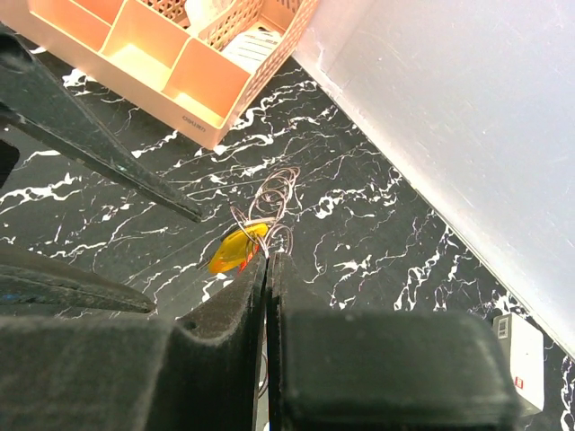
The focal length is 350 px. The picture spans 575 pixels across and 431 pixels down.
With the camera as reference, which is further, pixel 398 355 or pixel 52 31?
pixel 52 31

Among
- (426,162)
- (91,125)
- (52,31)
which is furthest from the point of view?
(426,162)

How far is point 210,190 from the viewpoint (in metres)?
0.42

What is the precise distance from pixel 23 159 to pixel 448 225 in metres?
0.58

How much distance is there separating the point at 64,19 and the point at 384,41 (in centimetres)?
43.4

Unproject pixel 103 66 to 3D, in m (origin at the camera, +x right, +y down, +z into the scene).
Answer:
(-0.217, -0.179, 0.412)

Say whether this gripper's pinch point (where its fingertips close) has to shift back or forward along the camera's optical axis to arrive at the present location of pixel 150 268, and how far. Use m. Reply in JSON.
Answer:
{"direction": "forward", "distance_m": 0.202}

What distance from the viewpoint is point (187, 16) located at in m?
0.52

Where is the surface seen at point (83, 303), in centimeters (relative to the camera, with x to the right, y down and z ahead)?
(-7.1, 2.9, 12.0)

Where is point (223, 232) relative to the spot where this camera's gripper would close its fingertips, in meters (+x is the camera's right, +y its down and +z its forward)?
(-0.066, -0.002, 0.254)

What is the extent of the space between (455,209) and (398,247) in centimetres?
15.3

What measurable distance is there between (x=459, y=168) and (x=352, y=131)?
0.18m

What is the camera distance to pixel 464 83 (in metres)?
0.50

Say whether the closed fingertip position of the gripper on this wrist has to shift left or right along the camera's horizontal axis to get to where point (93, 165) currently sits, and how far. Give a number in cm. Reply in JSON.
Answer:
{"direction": "left", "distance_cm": 5.9}

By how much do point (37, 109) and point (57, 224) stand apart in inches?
10.99

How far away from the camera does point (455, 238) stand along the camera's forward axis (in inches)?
22.29

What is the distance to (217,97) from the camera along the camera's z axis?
1.498 feet

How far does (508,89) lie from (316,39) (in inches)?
12.55

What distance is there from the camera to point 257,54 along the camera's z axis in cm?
52.0

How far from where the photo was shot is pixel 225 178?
441mm

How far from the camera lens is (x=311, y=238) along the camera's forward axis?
449 millimetres

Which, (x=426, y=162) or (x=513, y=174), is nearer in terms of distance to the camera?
(x=513, y=174)

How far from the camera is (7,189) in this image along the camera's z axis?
33.2 cm

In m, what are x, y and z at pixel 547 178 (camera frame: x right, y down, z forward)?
(0.360, -0.056, 0.485)

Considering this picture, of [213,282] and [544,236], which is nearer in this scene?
[213,282]

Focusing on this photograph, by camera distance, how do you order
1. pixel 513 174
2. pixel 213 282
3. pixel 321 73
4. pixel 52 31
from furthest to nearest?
pixel 321 73
pixel 513 174
pixel 52 31
pixel 213 282

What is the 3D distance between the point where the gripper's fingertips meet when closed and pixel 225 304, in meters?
0.06
